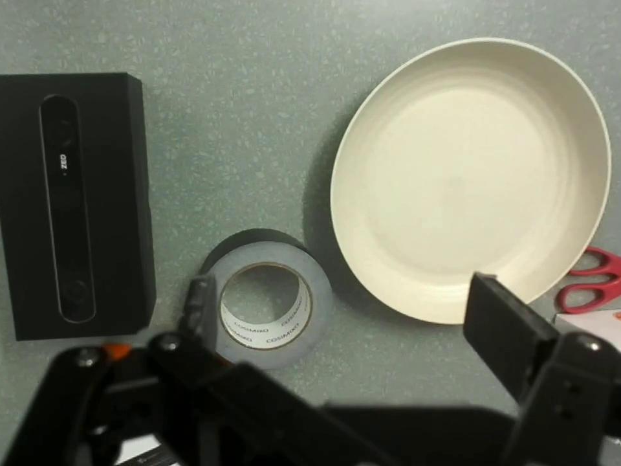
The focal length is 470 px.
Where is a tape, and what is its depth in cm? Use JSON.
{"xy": [267, 345], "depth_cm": 42.7}
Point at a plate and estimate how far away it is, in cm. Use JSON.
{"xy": [471, 172], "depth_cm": 44.6}
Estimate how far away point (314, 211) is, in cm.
45.0
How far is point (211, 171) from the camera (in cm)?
43.4
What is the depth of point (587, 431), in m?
0.08
